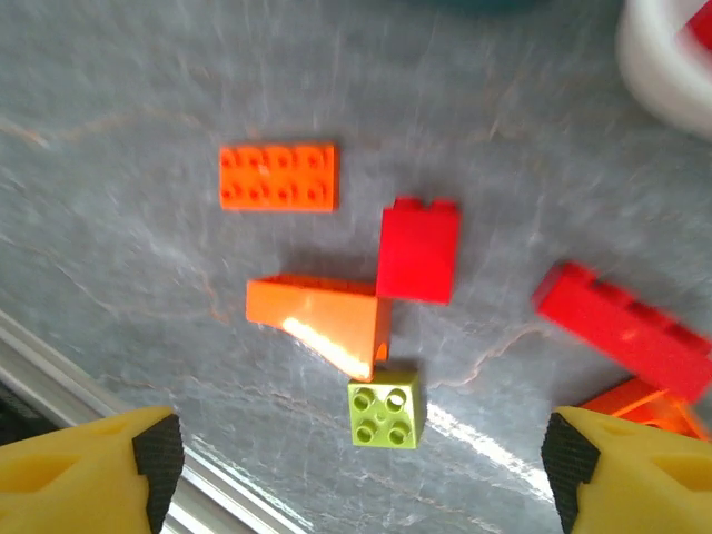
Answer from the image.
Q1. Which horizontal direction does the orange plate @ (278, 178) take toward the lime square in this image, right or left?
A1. right

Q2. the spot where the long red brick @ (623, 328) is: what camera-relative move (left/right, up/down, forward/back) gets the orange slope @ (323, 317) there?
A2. right by 4.5 inches, down by 0.0 inches, back by 1.4 inches

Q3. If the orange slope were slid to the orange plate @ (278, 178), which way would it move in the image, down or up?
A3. up

